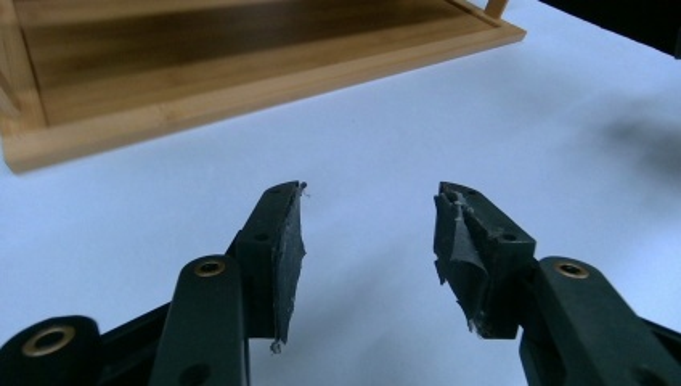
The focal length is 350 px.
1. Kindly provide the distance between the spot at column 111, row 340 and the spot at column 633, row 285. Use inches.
It's about 9.5 in.
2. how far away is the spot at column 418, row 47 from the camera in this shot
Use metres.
Approximately 0.322 m.
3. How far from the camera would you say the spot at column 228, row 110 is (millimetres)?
The spot at column 228, row 110 sits about 228 mm away.
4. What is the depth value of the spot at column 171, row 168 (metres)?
I'd estimate 0.196 m.
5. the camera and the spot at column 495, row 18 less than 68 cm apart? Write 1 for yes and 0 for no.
1
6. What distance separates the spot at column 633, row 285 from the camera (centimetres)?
19.1 cm from the camera.
